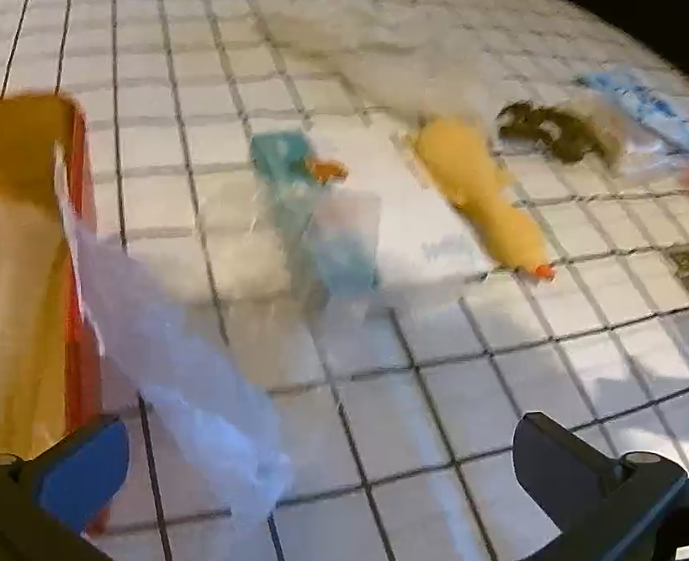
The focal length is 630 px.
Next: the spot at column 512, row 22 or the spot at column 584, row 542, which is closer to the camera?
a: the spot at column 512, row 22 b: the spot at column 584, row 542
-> b: the spot at column 584, row 542
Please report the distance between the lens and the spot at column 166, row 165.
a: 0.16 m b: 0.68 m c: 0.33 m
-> c: 0.33 m
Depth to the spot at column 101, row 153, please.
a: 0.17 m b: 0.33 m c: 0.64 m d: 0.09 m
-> b: 0.33 m
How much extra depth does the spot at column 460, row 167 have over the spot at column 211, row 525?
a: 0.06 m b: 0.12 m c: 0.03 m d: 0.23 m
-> b: 0.12 m
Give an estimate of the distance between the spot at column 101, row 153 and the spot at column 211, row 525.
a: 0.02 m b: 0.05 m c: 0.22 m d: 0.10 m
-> c: 0.22 m
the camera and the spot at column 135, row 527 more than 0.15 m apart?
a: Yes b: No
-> a: Yes
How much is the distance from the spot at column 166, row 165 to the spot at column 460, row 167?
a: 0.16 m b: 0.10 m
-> a: 0.16 m
